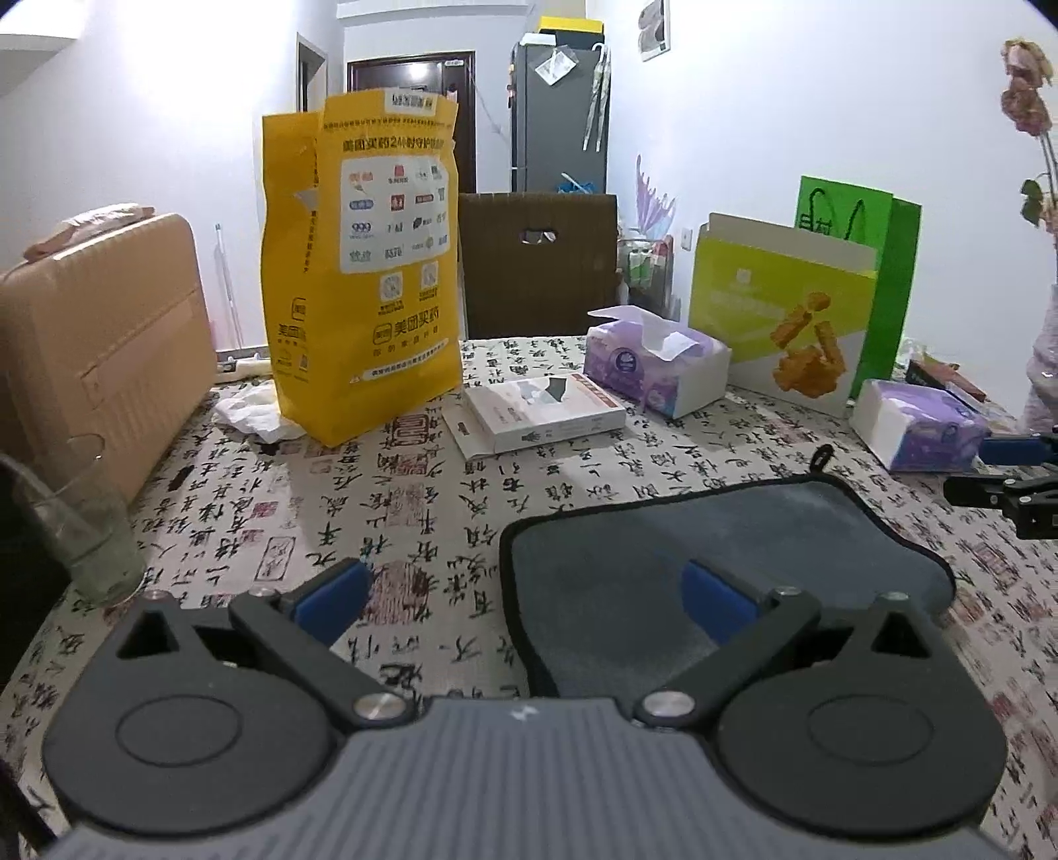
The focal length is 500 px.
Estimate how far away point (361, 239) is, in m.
0.342
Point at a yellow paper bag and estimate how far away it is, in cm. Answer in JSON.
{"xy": [362, 183], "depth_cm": 32.2}
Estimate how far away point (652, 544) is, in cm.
30.9
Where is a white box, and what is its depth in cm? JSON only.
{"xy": [520, 413], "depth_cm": 43.4}
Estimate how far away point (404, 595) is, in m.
0.286
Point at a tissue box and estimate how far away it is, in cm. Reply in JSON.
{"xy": [916, 428], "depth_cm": 35.7}
